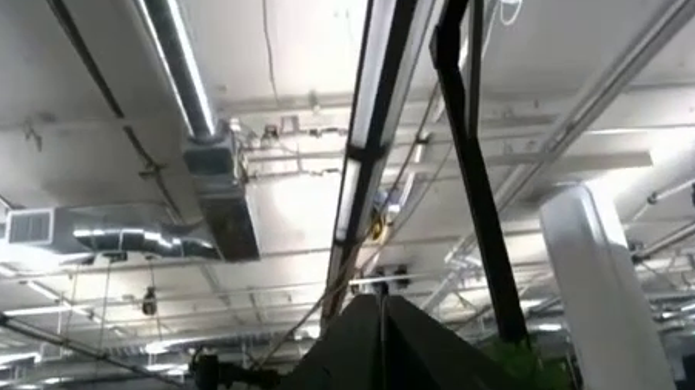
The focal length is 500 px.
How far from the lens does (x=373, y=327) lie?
85mm

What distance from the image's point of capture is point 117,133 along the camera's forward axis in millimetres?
2297

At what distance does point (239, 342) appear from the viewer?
439.6 centimetres

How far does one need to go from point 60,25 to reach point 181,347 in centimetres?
326.2

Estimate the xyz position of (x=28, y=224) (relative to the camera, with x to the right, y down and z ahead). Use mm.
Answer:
(-1752, 161, 2669)

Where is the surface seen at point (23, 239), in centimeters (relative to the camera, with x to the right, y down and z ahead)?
(-175.4, 24.2, 262.6)

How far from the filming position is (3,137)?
7.282ft

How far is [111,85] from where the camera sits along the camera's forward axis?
2.052 metres

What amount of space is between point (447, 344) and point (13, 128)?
2.596 meters

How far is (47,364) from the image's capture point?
13.439 ft

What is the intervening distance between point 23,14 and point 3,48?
200 millimetres

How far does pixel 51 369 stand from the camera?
4103 millimetres

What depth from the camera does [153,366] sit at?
4251 mm

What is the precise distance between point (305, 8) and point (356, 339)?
72.76 inches

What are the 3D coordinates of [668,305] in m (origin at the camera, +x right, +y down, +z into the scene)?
(2.687, 0.935, 4.175)

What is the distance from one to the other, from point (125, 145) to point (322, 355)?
255.1 cm

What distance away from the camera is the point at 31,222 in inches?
105.34
